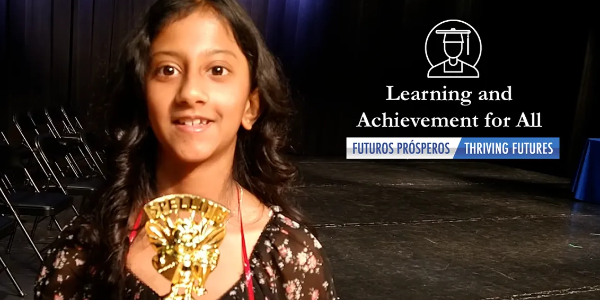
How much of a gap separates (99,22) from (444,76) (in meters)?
4.45

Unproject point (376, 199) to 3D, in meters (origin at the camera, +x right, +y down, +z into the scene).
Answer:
(0.69, 0.45, 6.06)

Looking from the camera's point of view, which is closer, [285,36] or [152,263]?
[152,263]

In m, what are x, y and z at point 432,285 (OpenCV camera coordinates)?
(0.72, 0.74, 3.66)

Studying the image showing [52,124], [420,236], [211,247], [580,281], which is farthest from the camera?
[52,124]

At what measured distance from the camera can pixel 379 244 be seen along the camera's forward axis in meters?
4.48

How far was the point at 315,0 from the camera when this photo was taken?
8603 millimetres

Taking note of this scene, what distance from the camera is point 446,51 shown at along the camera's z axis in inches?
350

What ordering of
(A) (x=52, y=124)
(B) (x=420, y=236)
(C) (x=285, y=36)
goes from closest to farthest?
(B) (x=420, y=236) < (A) (x=52, y=124) < (C) (x=285, y=36)

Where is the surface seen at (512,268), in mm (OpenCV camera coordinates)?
(1281, 718, 4045)

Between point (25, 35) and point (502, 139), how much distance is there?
20.1 feet

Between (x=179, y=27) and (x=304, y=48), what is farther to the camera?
(x=304, y=48)

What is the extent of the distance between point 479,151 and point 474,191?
2.64m

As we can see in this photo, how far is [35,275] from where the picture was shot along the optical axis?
3515 millimetres

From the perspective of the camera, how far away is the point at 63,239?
0.82 m

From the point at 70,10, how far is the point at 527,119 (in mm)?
5930

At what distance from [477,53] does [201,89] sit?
28.1 ft

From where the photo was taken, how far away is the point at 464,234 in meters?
4.84

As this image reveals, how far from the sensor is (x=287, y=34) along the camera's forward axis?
8.58 metres

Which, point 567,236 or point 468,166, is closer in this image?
point 567,236

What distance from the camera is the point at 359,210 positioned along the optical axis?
18.3ft

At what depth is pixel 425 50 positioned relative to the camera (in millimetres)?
8850

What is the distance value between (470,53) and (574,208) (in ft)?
11.1
